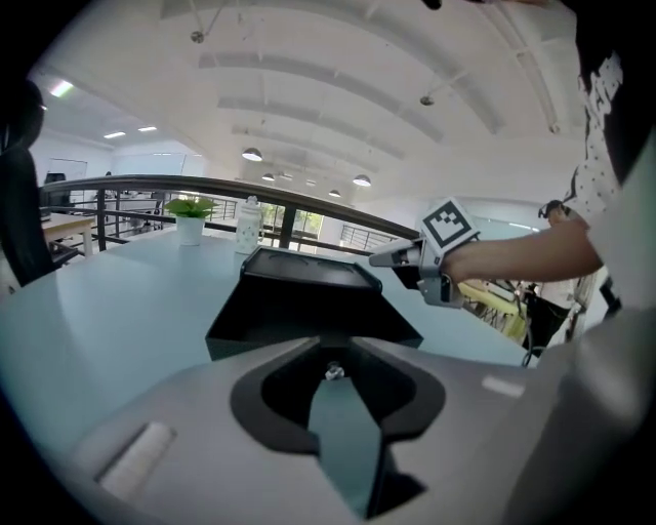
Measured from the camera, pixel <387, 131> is 3.2 meters away.
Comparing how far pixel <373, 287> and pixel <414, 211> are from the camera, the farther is pixel <414, 211>.
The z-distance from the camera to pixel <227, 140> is 3.5 meters.
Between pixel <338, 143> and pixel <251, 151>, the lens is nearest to pixel <251, 151>.
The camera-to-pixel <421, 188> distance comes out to 3.8 meters.
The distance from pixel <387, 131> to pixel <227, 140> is 4.7 meters.
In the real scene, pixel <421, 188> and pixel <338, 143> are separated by 2.8 meters, point to point.
